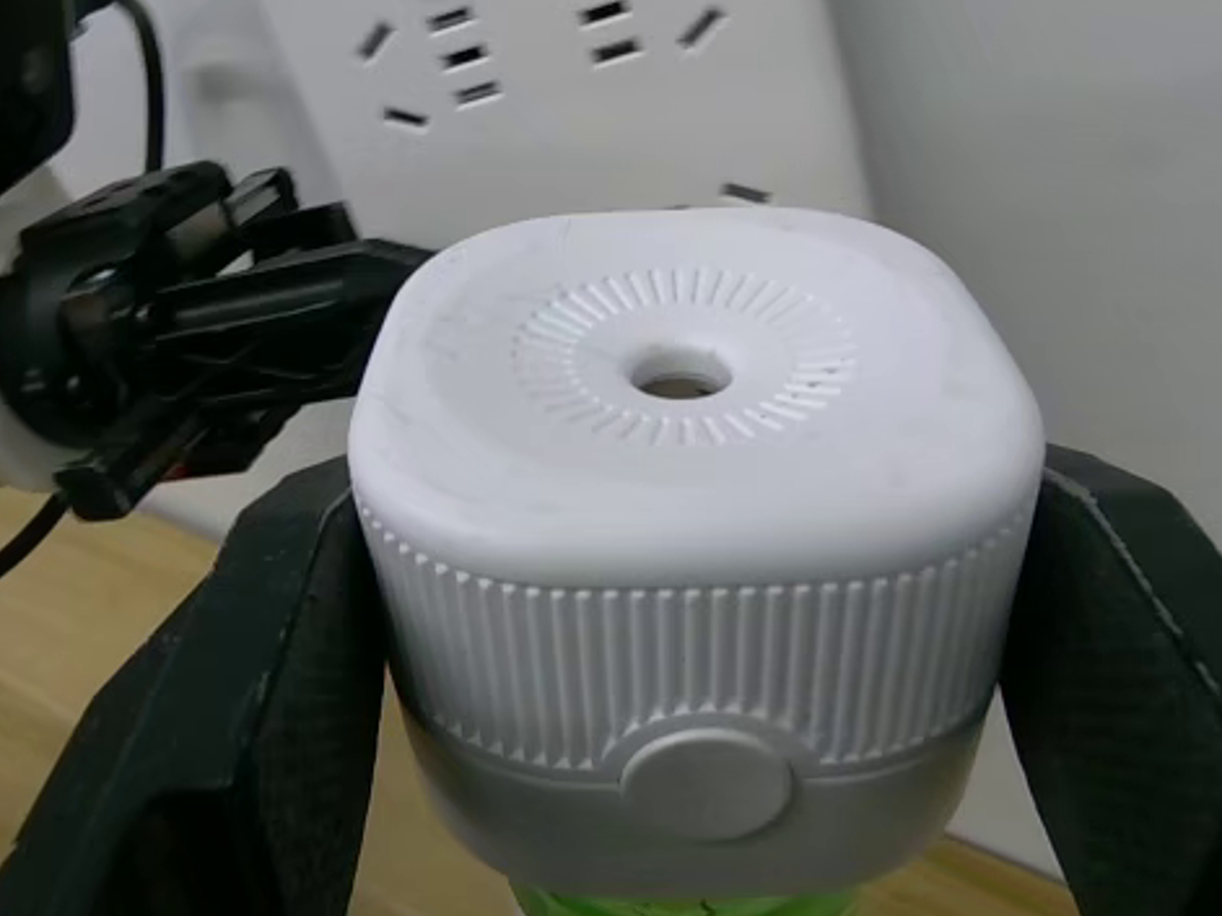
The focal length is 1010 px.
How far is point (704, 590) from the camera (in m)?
0.07
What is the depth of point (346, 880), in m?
0.08
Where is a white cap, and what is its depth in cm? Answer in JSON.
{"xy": [699, 468], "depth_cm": 7.3}
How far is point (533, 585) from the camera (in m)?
0.07
